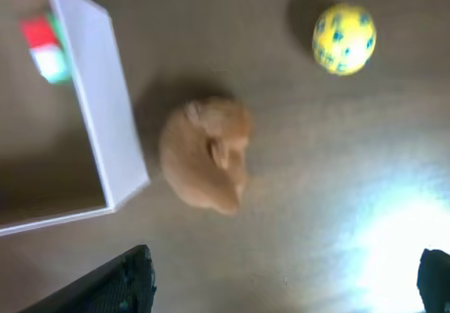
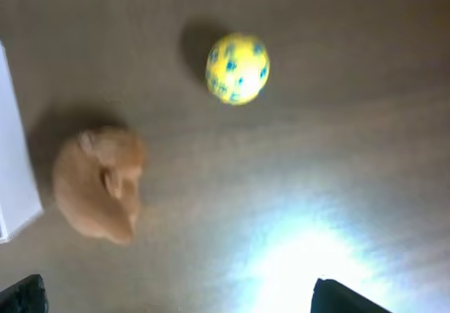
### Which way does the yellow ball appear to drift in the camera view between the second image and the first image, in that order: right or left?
Right

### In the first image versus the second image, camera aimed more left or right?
Left

